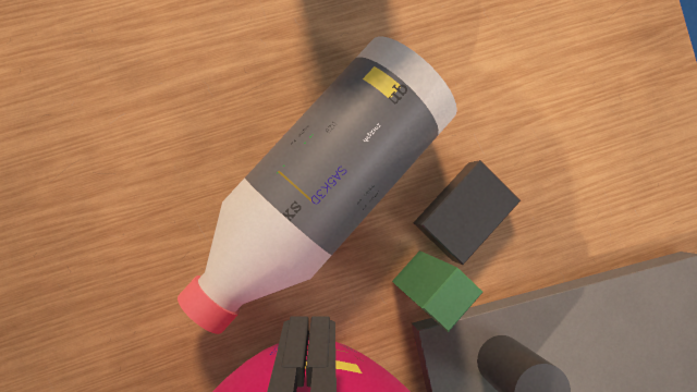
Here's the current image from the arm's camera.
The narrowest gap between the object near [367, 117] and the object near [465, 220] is 31 millimeters.
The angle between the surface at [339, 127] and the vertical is 69 degrees.
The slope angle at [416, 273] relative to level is 90 degrees.
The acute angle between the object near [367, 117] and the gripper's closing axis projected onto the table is 48 degrees.
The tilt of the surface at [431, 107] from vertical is 59 degrees.
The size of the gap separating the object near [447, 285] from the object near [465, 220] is 10 millimeters.
